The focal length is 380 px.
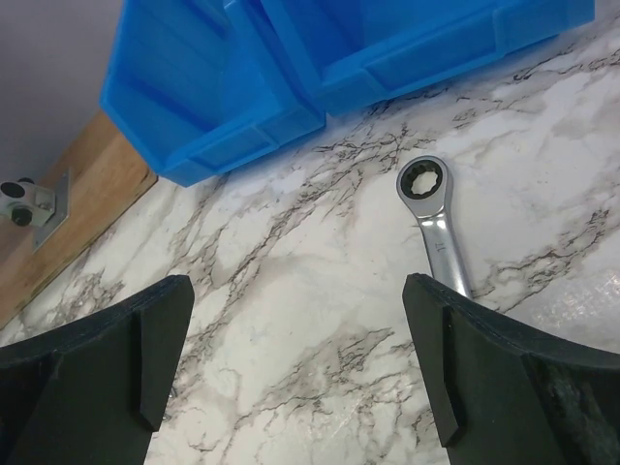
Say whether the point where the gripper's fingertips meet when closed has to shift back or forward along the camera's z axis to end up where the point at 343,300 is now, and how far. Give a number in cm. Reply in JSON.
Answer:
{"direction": "forward", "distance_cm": 9.8}

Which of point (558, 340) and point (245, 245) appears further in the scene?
point (245, 245)

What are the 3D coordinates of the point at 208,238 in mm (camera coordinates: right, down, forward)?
(-94, 4, 345)

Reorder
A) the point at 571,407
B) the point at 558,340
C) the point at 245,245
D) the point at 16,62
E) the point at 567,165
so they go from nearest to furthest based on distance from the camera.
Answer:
the point at 571,407 < the point at 558,340 < the point at 567,165 < the point at 245,245 < the point at 16,62

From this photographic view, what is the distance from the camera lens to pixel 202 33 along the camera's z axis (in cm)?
40.1

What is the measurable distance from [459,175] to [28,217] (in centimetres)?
55.3

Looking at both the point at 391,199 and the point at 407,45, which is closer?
the point at 407,45

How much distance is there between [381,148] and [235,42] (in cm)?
24.9

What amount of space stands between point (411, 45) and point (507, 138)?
7.6 centimetres

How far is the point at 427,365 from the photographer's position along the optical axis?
126mm

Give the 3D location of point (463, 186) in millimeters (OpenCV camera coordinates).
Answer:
(89, -28, 223)

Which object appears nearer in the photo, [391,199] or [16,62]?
[391,199]

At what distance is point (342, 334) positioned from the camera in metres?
0.240

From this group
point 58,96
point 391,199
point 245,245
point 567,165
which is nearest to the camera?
point 567,165

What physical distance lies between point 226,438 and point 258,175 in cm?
20.7

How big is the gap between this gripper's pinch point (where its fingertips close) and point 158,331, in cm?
5.4

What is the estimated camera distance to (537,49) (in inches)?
8.73

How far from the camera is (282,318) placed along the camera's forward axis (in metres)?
0.271

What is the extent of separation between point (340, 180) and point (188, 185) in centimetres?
14.8

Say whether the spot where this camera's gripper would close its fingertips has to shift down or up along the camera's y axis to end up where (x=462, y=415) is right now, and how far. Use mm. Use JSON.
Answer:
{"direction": "down", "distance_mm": 26}

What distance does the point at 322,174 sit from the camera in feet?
0.950

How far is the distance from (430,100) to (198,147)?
17.6 centimetres

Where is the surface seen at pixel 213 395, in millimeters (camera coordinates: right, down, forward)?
(-75, 122, 287)

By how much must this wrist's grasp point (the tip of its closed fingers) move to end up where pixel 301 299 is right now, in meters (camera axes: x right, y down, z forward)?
(-0.001, 0.026, 0.117)

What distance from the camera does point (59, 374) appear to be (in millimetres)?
72

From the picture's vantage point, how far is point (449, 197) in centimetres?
22.2

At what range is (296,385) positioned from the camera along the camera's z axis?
248 mm
